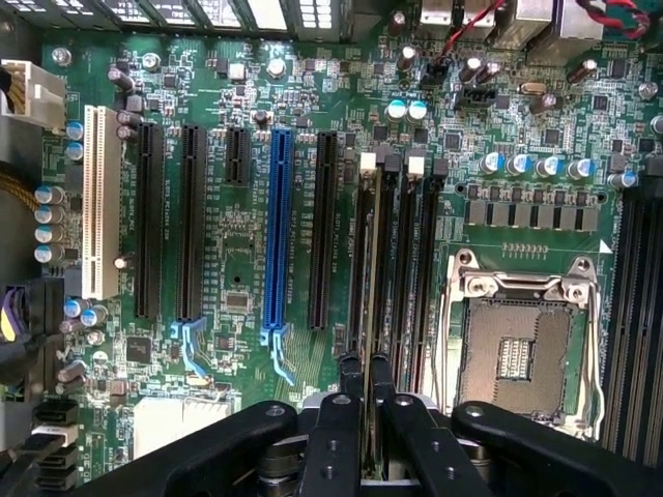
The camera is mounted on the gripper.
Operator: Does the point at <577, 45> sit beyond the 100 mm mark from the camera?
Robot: Yes
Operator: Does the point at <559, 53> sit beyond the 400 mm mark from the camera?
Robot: No
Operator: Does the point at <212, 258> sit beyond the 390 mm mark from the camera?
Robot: No
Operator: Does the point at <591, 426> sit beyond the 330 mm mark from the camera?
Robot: No
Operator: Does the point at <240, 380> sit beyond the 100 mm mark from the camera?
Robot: Yes
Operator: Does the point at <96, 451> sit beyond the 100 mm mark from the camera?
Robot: Yes
